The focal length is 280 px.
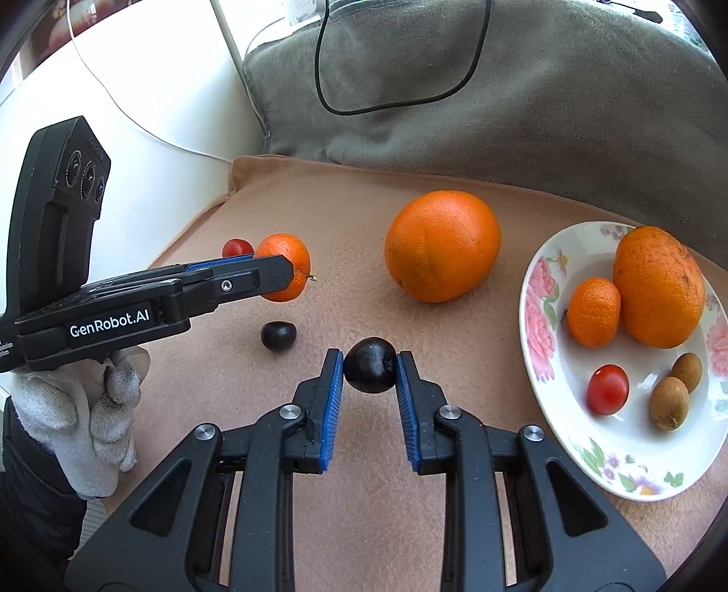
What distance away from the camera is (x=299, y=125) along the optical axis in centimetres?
32.4

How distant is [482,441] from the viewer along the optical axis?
0.208 ft

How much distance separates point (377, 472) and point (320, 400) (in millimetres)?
65

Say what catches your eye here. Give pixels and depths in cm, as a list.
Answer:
- floral white plate [545,328]: 11.9 cm
- peach-coloured fleece cloth [346,210]: 26.8 cm
- small dark purple-black round fruit [369,365]: 11.3 cm
- large smooth orange [442,246]: 13.9 cm

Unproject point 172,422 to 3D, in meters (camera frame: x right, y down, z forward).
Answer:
(-0.143, 0.100, 0.154)

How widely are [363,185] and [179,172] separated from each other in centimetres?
26.5

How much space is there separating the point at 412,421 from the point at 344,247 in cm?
17.4

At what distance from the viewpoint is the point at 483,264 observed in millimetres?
146

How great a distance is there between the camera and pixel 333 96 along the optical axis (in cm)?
24.6

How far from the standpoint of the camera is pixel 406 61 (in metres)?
0.173

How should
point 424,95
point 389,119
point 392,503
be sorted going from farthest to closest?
point 389,119
point 424,95
point 392,503

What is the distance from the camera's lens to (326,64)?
213mm

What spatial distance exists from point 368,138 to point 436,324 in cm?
21.4

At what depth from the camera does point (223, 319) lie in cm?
21.3

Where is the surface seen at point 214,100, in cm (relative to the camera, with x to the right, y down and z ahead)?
(-22.0, -27.3, 29.6)

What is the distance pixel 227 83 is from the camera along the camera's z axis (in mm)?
297

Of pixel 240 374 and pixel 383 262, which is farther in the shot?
pixel 383 262

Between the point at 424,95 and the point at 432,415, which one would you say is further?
the point at 424,95
